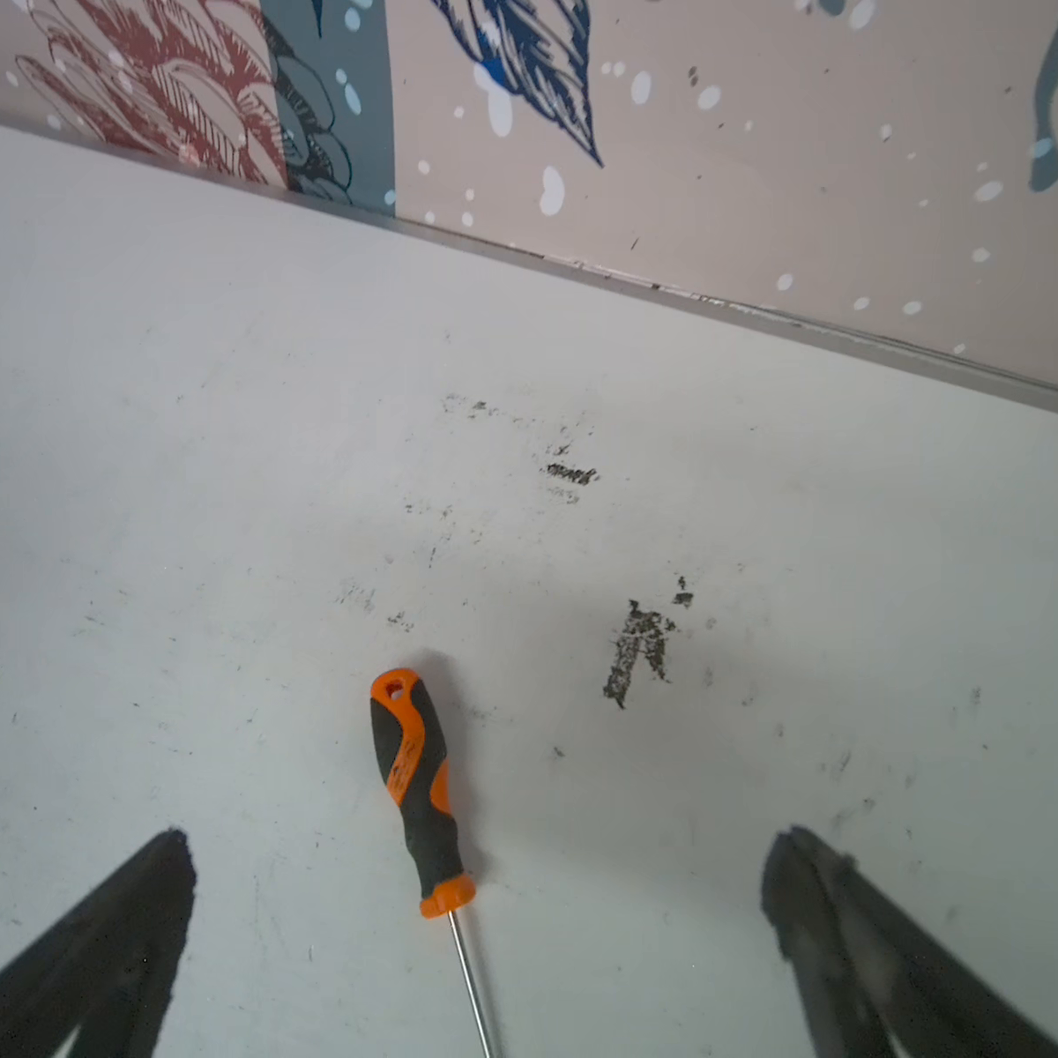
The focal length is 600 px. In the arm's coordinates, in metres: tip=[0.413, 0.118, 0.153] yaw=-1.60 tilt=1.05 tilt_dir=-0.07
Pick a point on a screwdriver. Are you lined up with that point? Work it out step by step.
Screwdriver: at (410, 747)
Spot straight below the gripper: (452, 898)
Offset right in the picture ≈ -0.016 m
Offset up in the picture ≈ 0.044 m
Picture right, in the arm's axes = (cos(yaw), sin(yaw)) = (cos(-1.60), sin(-1.60)) = (-0.029, -1.000)
Picture up, in the arm's axes = (-sin(yaw), cos(yaw)) = (1.000, -0.029)
Move = offset right * picture right + offset up * picture up = -0.016 * (-0.029, -1.000) + 0.044 * (1.000, -0.029) = (0.044, 0.015) m
Target = tip + move = (0.413, 0.118) + (0.044, 0.015) = (0.457, 0.133) m
Length of the move = sqrt(0.044^2 + 0.015^2) = 0.046 m
Lined up (within 0.02 m)? 0.046 >= 0.02, so no
